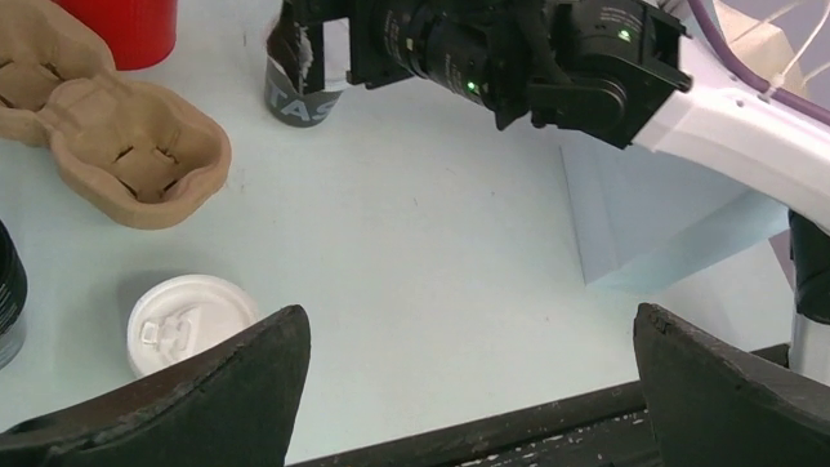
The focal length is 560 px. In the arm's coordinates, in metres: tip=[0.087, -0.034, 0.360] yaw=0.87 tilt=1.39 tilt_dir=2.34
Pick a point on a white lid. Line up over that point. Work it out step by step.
White lid: pixel (195, 311)
Spot straight below the gripper: (267, 462)
Error right in the picture ≈ -0.074 m
Error up in the picture ≈ 0.102 m
Picture right, in the arm's axes = (cos(yaw), sin(yaw)) = (cos(0.87), sin(0.87)) = (0.645, 0.764)
Picture up, in the arm's axes = (-sin(yaw), cos(yaw)) = (-0.764, 0.645)
Move = error right × picture right + error up × picture up = -0.074 × (0.645, 0.764) + 0.102 × (-0.764, 0.645) = (-0.126, 0.009) m
Target = tip + move = (0.087, -0.034) + (-0.126, 0.009) = (-0.039, -0.025) m
Distance to move = √((-0.126)² + 0.009²) = 0.126 m
Lined up to begin with (within 0.02 m)? 0.126 ≥ 0.02, so no
